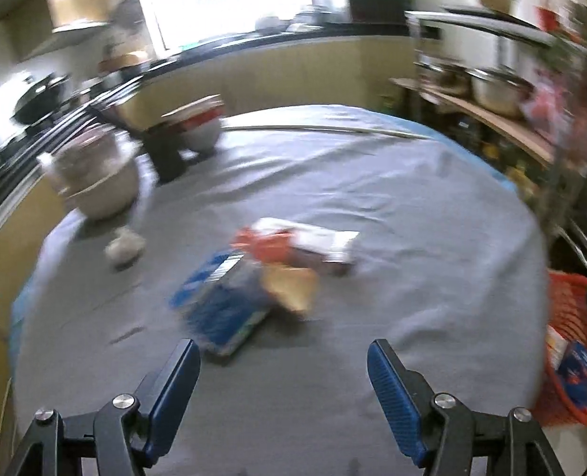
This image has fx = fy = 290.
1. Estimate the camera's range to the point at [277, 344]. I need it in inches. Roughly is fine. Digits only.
10
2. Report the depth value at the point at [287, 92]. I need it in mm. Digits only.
1447
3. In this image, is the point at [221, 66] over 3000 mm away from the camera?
Nope.
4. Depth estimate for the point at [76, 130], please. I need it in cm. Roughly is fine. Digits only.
70
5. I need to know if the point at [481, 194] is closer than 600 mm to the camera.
Yep.
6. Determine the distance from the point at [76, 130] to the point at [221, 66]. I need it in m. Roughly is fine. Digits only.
0.87
